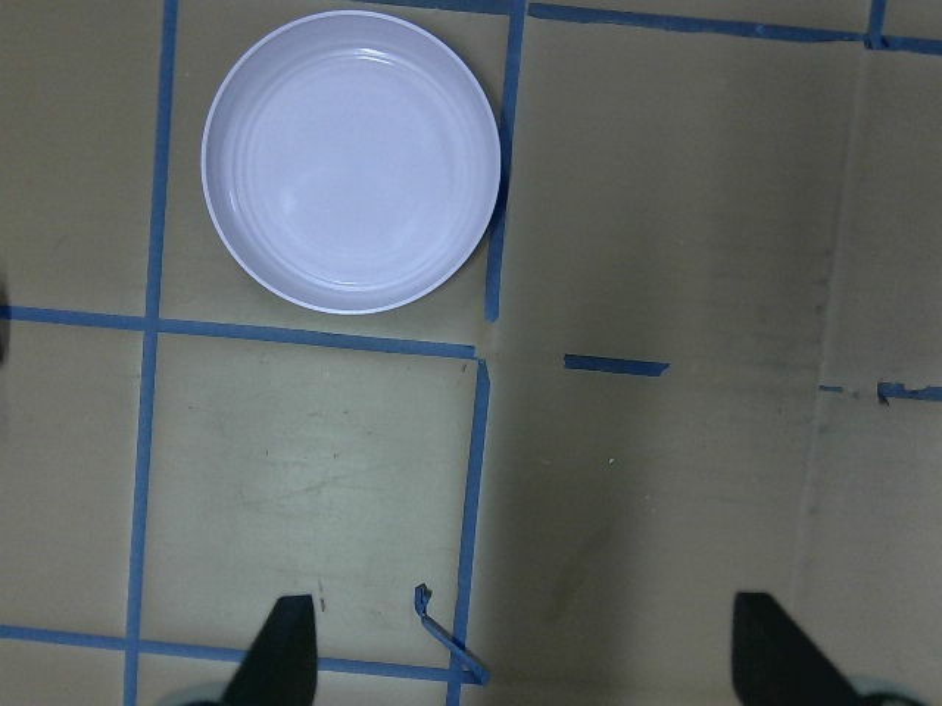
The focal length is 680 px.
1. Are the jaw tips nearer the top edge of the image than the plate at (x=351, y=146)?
No.
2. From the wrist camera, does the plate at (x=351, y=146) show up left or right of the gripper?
Left.
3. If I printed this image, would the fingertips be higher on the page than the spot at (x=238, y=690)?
Yes.
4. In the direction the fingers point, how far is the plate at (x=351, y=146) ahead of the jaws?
332 millimetres.
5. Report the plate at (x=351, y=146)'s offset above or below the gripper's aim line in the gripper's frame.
Up by 169 millimetres.
